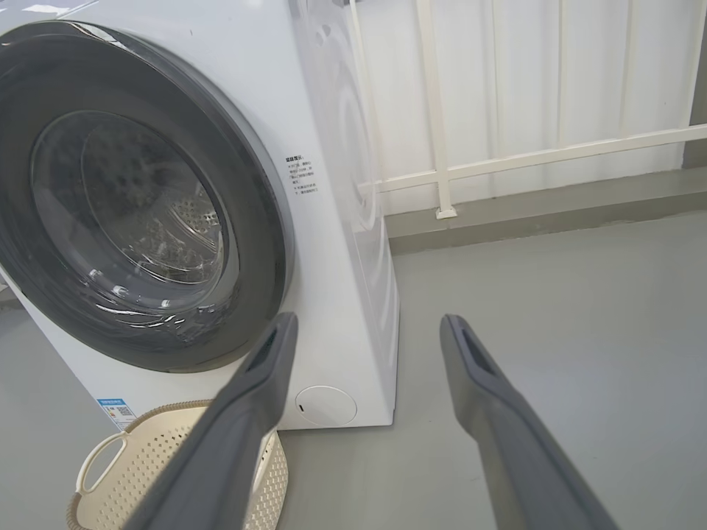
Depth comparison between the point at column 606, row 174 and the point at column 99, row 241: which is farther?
point at column 606, row 174
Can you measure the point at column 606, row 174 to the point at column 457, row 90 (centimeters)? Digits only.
62.4
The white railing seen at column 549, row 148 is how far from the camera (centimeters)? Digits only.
119.9
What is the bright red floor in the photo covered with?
The floor isn't bright red; it's a plain grey.
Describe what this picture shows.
A gripper's two dark grey fingers reach toward a white front-loading washing machine with a cream basket in front of it, on a grey floor beside a pale railing.
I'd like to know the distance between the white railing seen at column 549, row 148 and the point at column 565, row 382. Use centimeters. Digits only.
87.1
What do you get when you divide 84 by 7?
Twelve
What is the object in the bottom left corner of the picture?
It is a cream-coloured basket with small holes and a handle.
